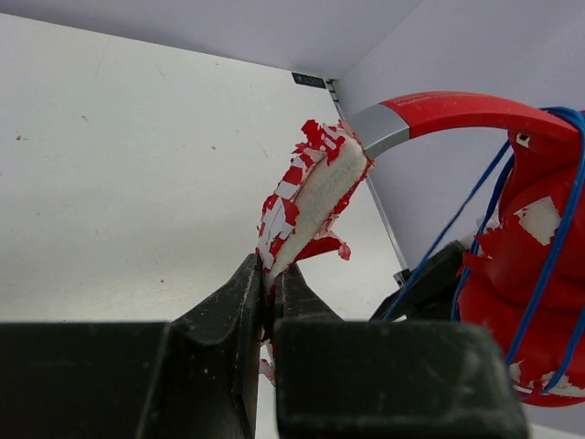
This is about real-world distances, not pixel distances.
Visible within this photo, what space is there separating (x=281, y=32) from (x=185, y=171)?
0.381 meters

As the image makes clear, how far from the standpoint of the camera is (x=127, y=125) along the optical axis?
1.839 feet

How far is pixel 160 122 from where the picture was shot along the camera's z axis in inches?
23.53

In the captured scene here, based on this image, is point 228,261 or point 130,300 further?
point 228,261

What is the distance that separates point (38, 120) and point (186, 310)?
33.1 centimetres

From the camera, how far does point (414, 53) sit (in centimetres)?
81.2

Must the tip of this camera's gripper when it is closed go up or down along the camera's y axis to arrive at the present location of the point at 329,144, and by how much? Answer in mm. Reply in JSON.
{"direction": "up", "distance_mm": 40}

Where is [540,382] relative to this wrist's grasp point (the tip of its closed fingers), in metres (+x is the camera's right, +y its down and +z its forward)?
(0.116, 0.052, 0.004)

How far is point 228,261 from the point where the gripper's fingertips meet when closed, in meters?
0.437

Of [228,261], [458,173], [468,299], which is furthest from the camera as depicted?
[458,173]

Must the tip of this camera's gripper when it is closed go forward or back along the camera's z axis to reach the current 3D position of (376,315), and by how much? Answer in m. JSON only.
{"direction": "forward", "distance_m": 0.196}

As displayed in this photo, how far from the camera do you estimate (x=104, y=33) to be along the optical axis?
60.7 centimetres

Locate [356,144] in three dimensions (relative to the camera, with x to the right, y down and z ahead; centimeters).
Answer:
(2.0, -2.2, 10.2)

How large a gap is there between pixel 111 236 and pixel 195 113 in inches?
10.91

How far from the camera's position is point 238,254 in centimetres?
59.1

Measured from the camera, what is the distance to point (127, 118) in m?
0.565

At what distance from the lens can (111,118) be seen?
0.550 metres

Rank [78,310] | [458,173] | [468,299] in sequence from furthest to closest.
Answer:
[458,173]
[78,310]
[468,299]

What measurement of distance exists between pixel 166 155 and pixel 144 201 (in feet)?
0.305

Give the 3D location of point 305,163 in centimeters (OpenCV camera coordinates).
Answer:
(0.6, -1.8, 10.6)

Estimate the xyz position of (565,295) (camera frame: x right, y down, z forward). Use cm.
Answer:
(11.2, 2.9, 14.2)

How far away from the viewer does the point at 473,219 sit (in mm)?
757

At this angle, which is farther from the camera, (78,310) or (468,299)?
(78,310)

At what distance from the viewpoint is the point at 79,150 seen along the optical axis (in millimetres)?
504

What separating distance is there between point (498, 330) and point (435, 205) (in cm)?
70.7

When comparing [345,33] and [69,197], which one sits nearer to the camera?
[69,197]

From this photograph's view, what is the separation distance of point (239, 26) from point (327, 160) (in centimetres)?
69.8
